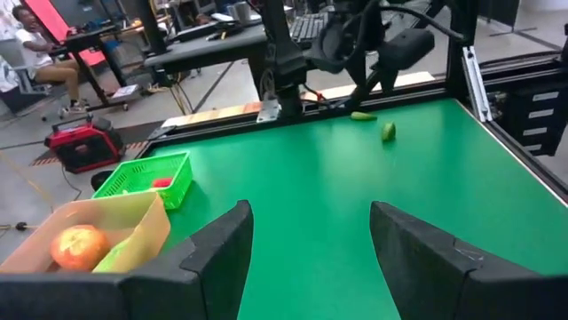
Where along the depth axis is the spot at pixel (2, 104), counting from the camera in meters? Number only.
4.111

How far into the scene is the spot at pixel (66, 15), counting from the camera in meters? Number only.
3.120

Measure how far the spot at pixel (19, 254) and the spot at pixel (27, 300) are from each other. (Unit: meters) Number only.
0.516

Would you say the spot at pixel (19, 254) or the spot at pixel (316, 117) is farther from the camera?
spot at pixel (316, 117)

Could you tell me how far apart the spot at pixel (66, 15) and the spot at pixel (2, 104) really are in meters? Number only.
2.099

